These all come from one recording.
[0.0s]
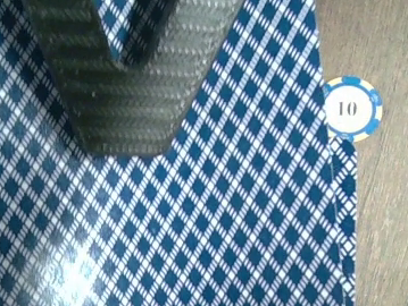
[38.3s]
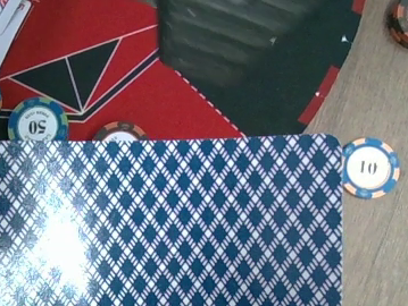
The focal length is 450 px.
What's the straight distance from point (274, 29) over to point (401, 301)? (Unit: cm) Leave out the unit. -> 26.9
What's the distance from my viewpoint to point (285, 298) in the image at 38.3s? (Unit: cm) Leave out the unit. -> 7.2
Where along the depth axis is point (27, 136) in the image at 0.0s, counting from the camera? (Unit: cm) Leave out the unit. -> 7.0
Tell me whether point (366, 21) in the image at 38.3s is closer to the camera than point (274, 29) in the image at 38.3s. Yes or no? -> No
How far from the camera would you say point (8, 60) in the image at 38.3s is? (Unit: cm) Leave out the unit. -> 30.4
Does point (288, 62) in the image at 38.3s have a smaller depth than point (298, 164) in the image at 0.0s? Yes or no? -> No
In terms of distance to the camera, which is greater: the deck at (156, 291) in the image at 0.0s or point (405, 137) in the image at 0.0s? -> point (405, 137) in the image at 0.0s
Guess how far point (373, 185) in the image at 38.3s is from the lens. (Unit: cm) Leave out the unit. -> 30.0
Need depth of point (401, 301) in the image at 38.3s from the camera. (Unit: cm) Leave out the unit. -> 29.2
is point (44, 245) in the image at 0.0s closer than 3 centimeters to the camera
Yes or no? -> No
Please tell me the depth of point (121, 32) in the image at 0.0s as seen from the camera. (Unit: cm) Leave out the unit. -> 7.4
